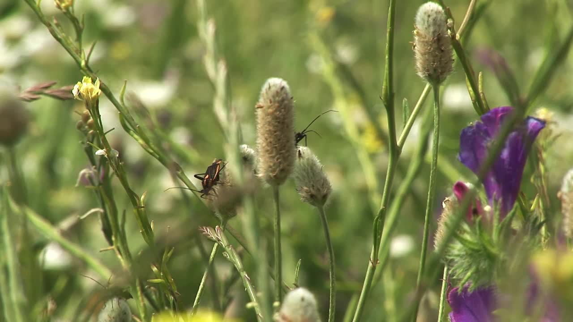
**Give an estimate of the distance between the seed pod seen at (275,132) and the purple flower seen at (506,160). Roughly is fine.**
Looks like 0.05 m.

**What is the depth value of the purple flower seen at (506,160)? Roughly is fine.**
I'd estimate 0.23 m.

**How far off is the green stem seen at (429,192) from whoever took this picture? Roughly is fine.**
0.22 m, roughly.

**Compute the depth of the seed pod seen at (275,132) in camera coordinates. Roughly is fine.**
The camera is 0.22 m from the seed pod seen at (275,132).

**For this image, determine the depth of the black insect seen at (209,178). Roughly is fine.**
Its depth is about 0.24 m.

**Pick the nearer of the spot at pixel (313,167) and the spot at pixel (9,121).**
The spot at pixel (313,167) is closest.

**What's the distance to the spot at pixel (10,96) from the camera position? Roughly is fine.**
That's 0.26 m.

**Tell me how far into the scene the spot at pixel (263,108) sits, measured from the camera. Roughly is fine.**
The spot at pixel (263,108) sits about 0.22 m away.

